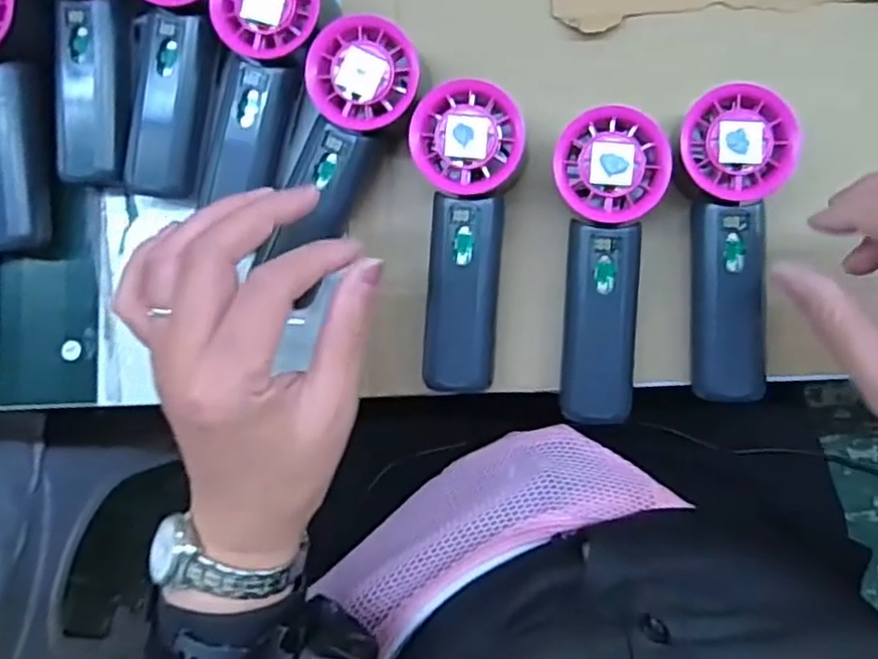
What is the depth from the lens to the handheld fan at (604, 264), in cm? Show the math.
Edge pixels: (610, 104), (610, 424)
Actual size across the view ~ 16.6 cm
Size in the image = 424 - 104 = 320 px
Focal length ~ 690 px
Distance from the camera = focal length * actual size / size in the image = 690 * 16.6 / 320 = 35.8 cm
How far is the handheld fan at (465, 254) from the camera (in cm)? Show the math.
Edge pixels: (465, 79), (465, 392)
Actual size across the view ~ 16.5 cm
Size in the image = 392 - 79 = 313 px
Distance from the camera = focal length * actual size / size in the image = 690 * 16.5 / 313 = 36.4 cm
